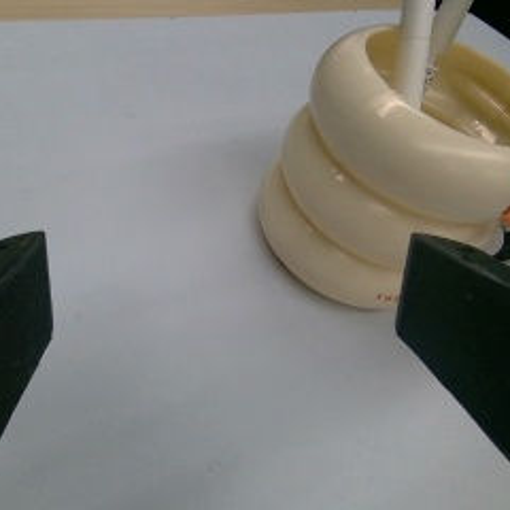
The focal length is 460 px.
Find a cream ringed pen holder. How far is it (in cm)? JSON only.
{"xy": [392, 171], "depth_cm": 16.6}
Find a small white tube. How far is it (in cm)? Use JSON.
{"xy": [415, 26], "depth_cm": 19.3}
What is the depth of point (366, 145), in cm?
16.7
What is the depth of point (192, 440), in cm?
17.2
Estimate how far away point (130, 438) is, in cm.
16.8
